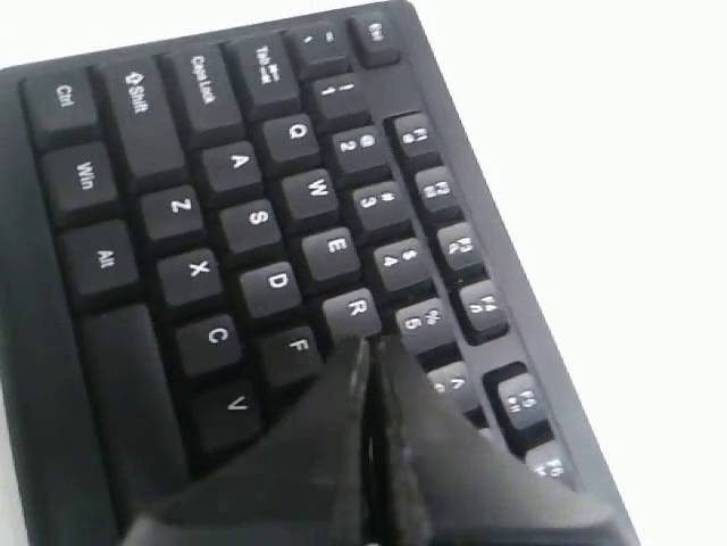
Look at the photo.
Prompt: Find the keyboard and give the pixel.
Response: (226, 217)

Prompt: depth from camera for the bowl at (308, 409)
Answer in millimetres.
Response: I don't see the bowl anywhere in the frame.

